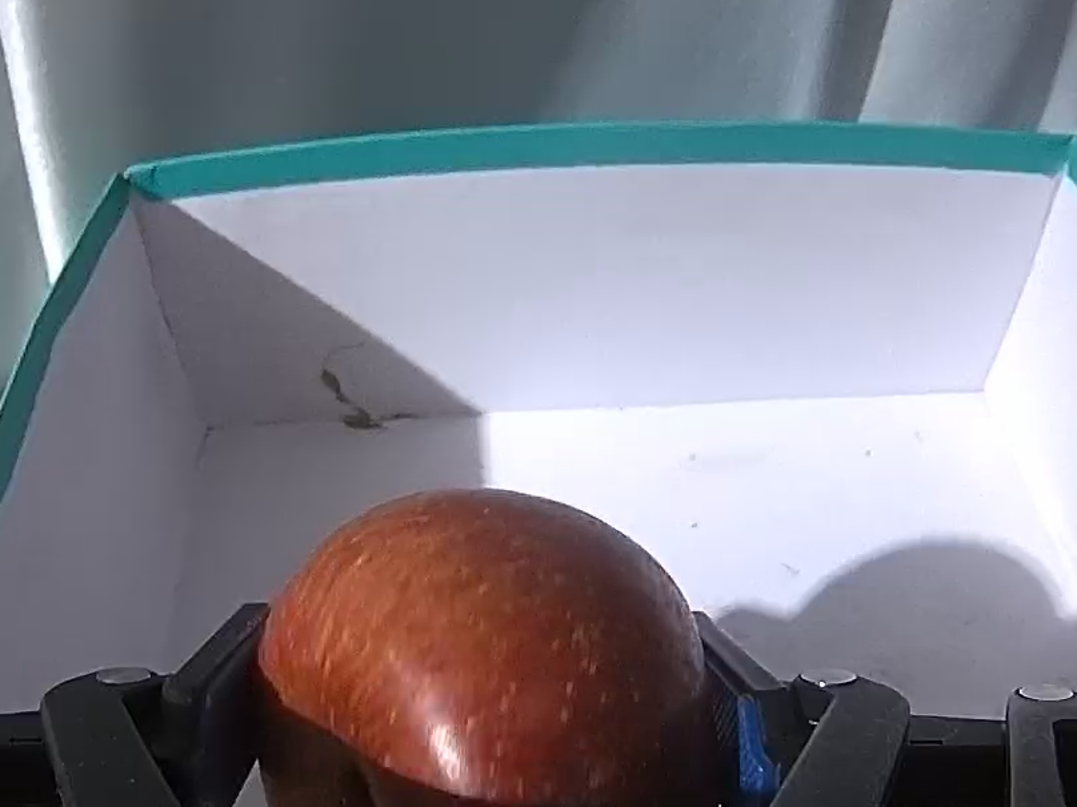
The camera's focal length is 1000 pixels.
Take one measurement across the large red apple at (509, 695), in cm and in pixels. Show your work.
Physical size ≈ 5.1 cm
Opposite edges: (261, 703), (706, 689)
Size in pixels = √((706 - 261)² + (703 - 689)²) = 445 px
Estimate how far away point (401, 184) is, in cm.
26.9
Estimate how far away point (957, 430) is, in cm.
31.7
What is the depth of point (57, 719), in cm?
9.0
